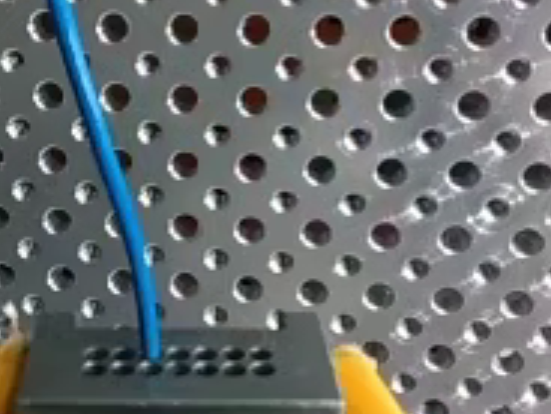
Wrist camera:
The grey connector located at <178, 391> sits 0.112 m from the camera.
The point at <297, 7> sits 0.252 m from the camera.
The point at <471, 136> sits 0.264 m from the camera.
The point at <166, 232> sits 0.277 m from the camera.
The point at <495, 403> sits 0.296 m from the camera.
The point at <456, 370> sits 0.292 m from the camera.
